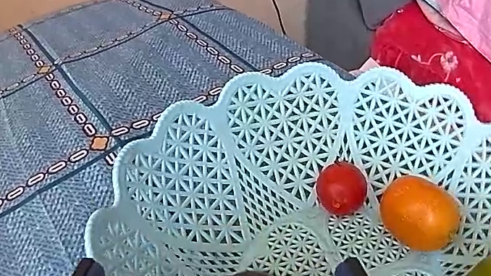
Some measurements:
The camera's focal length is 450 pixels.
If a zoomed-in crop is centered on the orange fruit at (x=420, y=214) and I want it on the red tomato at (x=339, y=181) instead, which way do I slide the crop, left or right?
Left.
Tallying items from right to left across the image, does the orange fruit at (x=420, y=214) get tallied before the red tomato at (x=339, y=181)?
Yes.
